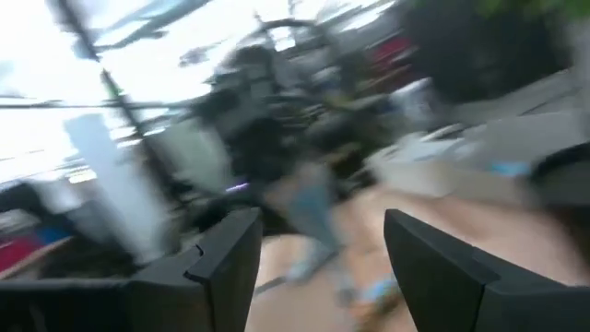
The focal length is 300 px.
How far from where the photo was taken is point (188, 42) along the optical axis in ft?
11.404

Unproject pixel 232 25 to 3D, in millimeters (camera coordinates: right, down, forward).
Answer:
(-736, -1647, 3445)

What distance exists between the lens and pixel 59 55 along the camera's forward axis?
3.137 metres

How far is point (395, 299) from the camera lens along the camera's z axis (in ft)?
1.164

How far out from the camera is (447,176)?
0.519m

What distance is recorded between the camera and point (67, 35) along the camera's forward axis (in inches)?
123.44

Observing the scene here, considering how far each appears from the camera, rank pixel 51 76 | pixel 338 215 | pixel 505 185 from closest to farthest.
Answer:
pixel 505 185 < pixel 338 215 < pixel 51 76

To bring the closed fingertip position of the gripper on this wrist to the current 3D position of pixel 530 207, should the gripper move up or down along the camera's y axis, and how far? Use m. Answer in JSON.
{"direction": "down", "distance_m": 0.034}

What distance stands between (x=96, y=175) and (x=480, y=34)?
457.8 centimetres

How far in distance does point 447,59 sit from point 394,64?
673 millimetres

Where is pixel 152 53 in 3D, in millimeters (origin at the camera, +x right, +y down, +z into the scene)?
(-1672, -1334, 3455)

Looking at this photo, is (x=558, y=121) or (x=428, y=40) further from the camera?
(x=428, y=40)

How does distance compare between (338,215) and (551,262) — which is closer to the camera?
(551,262)

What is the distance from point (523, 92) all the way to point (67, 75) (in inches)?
207.17

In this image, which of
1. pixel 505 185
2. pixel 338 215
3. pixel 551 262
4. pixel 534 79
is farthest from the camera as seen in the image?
pixel 534 79

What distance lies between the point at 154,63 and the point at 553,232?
3897mm

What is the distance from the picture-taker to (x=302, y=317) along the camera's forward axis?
1.355 ft

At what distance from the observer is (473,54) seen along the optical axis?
3653 mm

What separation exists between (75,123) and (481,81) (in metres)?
4.581

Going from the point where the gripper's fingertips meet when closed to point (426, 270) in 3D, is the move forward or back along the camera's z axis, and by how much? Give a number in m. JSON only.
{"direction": "back", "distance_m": 0.030}

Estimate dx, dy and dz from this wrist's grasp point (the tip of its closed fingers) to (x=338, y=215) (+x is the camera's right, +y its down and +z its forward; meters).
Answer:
(0.086, 0.089, 0.572)

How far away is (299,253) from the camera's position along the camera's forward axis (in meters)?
0.601

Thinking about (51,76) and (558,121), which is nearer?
(558,121)

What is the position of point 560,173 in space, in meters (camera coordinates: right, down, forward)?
(0.264, 0.006, 0.297)

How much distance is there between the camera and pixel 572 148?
30.2cm

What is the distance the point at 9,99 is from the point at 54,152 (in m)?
0.694

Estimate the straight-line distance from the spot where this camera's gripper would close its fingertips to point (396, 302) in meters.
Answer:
0.307
